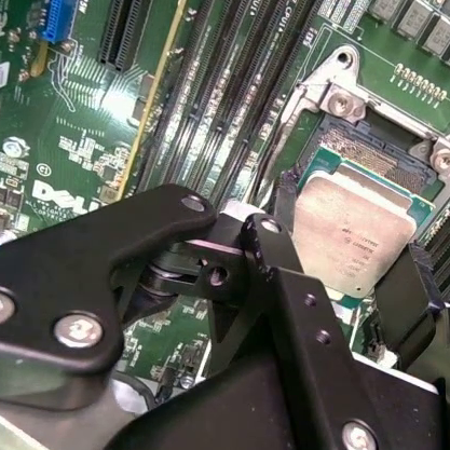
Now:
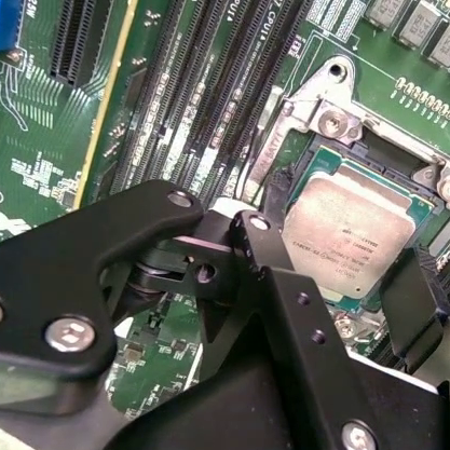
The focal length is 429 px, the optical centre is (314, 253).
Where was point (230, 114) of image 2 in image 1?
[251, 96]
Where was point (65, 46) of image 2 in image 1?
[114, 38]
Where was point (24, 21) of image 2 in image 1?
[76, 16]
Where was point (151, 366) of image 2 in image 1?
[176, 325]
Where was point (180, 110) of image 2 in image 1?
[209, 93]
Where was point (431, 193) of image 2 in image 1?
[425, 166]
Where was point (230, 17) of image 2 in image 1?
[253, 12]
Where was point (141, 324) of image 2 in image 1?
hidden
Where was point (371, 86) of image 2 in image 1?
[373, 72]
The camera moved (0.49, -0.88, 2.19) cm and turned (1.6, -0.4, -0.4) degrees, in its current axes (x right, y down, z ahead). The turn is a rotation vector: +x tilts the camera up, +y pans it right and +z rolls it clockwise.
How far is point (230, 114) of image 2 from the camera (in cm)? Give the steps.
In image 1: (251, 96)
Lens distortion: small
Without the rotation = (251, 96) rotated by (-1.6, 0.4, 0.4) degrees = (256, 109)
Parallax in x = 256 - 230 = 26 px
Pixels from centre = 256 - 314 = -58 px
Depth = (focal length * move right - pixels from centre * move ahead) / parallax = (429 * 0.49 - (-58) * 2.19) / 26 = (210.21 - (-127.02)) / 26 = 337.23 / 26 = 13.0 cm
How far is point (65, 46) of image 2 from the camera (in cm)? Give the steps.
In image 1: (114, 38)
Lens distortion: small
Without the rotation = (114, 38) rotated by (-1.6, 0.4, 0.4) degrees = (122, 52)
Parallax in x = 122 - 65 = 57 px
Pixels from centre = 122 - 314 = -192 px
Depth = (focal length * move right - pixels from centre * move ahead) / parallax = (429 * 0.49 - (-192) * 2.19) / 57 = (210.21 - (-420.48)) / 57 = 630.69 / 57 = 11.1 cm
